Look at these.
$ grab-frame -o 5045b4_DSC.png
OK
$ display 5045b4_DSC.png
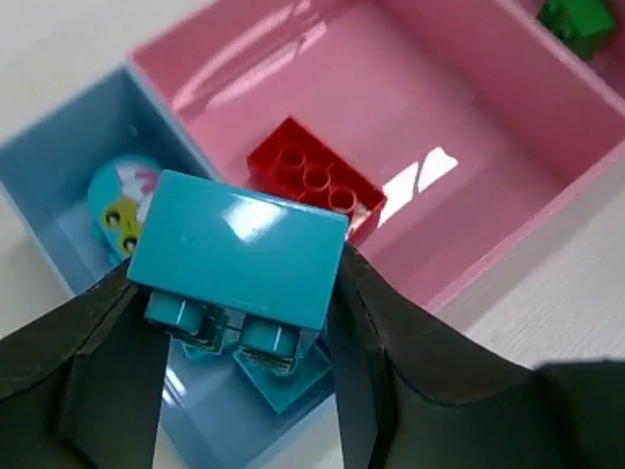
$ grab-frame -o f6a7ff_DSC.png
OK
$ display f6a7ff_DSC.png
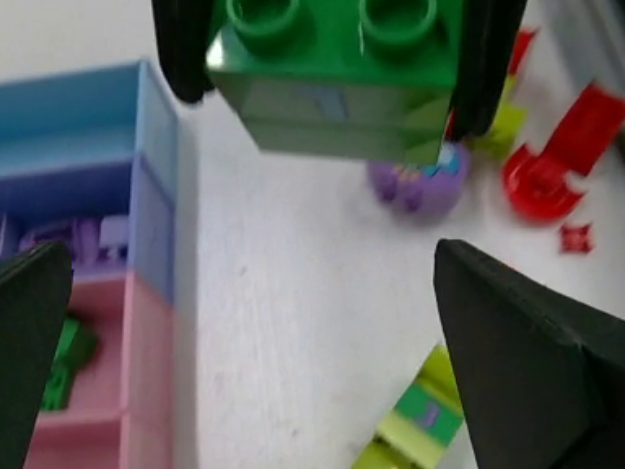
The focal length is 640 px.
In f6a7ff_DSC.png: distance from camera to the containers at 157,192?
40.0 cm

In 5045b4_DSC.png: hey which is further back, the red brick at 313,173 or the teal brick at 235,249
the red brick

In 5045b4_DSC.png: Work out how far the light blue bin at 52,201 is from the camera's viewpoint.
30.6 cm

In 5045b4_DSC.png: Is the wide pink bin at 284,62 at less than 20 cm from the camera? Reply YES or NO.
NO

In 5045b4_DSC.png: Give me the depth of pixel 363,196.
30.4 cm

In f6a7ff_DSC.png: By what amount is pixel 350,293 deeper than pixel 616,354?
32.2 cm

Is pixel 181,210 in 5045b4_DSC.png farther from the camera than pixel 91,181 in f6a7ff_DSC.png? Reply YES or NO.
NO

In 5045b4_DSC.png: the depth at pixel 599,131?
28.3 cm

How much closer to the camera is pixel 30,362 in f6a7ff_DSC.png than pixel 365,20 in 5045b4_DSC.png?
23.2 cm

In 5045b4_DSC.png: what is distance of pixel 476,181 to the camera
32.9 cm

